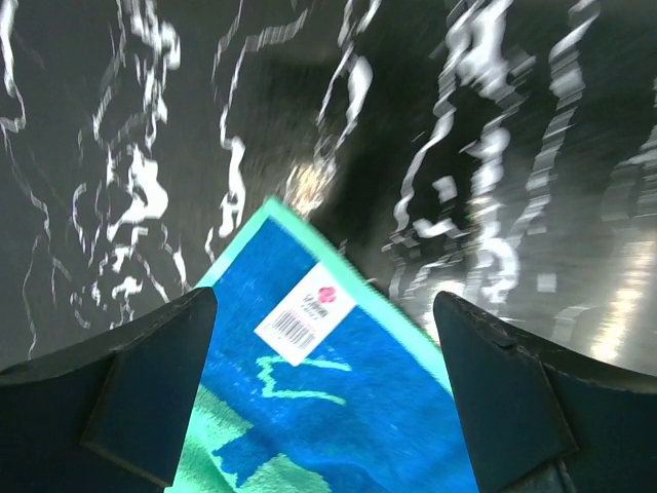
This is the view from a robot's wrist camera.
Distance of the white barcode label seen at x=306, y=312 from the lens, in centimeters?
about 21.4 centimeters

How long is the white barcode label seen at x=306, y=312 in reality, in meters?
about 0.049 meters

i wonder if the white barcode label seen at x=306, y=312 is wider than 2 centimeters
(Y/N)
Y

